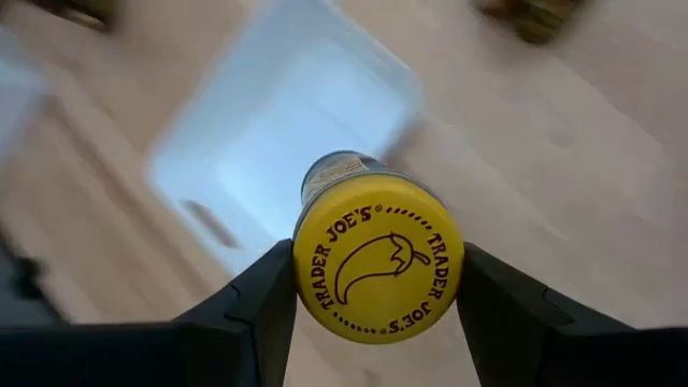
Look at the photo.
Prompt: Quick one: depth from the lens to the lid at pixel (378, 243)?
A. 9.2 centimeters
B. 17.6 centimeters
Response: A.

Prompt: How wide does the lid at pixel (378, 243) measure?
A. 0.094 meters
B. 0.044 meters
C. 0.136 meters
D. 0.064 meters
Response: B.

